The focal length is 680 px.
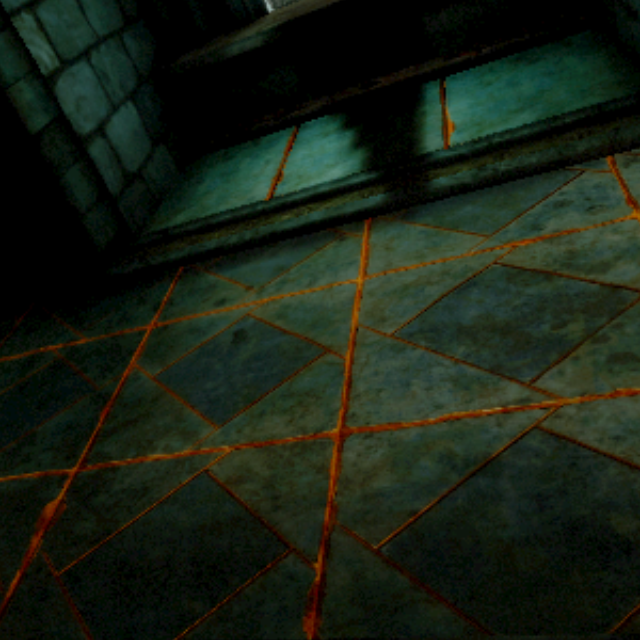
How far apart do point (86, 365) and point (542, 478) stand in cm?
221

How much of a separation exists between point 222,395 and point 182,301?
0.88 m

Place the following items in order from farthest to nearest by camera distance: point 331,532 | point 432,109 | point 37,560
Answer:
point 432,109 → point 37,560 → point 331,532

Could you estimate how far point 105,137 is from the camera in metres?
4.14

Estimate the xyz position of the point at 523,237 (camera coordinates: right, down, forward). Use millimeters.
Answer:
(822, -352, 2878)

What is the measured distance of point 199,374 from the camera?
2965 mm

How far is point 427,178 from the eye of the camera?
11.6ft

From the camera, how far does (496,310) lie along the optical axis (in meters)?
2.60

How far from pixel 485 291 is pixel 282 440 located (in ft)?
3.11

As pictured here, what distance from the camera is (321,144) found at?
14.5 feet

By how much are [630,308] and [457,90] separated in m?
2.35

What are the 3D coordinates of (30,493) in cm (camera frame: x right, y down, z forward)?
(-114, 67, 276)

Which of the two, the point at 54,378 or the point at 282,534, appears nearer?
the point at 282,534

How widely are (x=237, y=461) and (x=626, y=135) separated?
2.21 meters

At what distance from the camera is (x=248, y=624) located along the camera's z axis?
2003 millimetres

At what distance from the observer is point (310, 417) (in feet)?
8.29

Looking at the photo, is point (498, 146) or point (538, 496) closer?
point (538, 496)

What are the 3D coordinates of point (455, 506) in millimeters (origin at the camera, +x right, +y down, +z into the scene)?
(357, 485, 2051)

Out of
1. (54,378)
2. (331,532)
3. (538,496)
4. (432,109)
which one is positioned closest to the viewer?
(538,496)

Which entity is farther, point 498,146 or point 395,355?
point 498,146

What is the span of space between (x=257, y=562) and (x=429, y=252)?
1489 millimetres

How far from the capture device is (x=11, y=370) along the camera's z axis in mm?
3624

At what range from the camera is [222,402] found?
276cm
